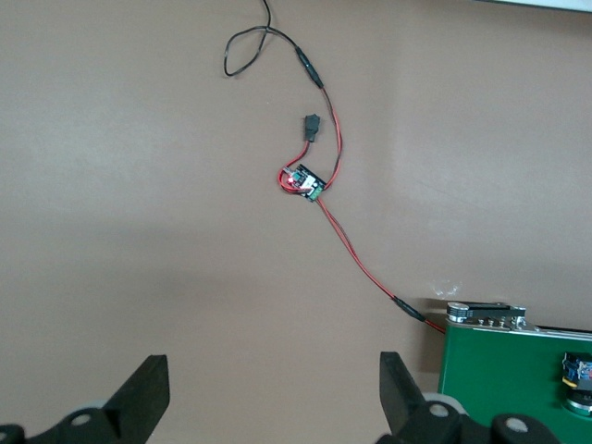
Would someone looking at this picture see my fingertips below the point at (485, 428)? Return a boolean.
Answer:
false
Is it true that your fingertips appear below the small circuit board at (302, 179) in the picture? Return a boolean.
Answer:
true
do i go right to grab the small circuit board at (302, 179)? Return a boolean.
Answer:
true
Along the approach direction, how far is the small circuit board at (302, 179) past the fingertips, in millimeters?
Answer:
about 371 millimeters
